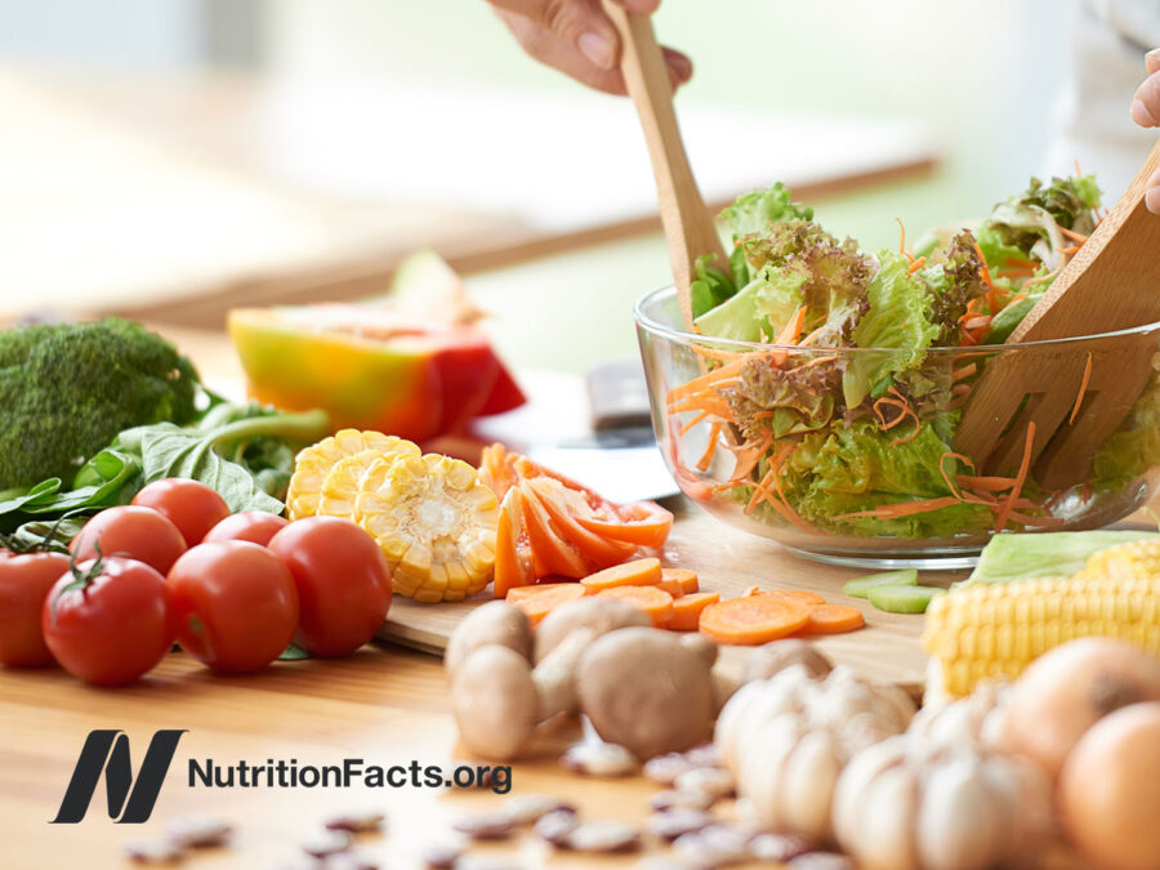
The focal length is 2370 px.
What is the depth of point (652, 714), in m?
0.85
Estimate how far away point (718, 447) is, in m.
1.05
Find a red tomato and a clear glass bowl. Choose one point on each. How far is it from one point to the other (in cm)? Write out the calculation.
Red tomato: at (334, 583), depth: about 94.4 cm
Clear glass bowl: at (908, 431), depth: about 99.5 cm
Gap across the image: about 23.9 cm
Depth gap = 99.5 - 94.4 = 5.1 cm
Total distance = sqrt(gap across the image^2 + depth gap^2) = sqrt(23.9^2 + 5.1^2) = 24.4 cm
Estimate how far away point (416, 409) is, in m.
1.30
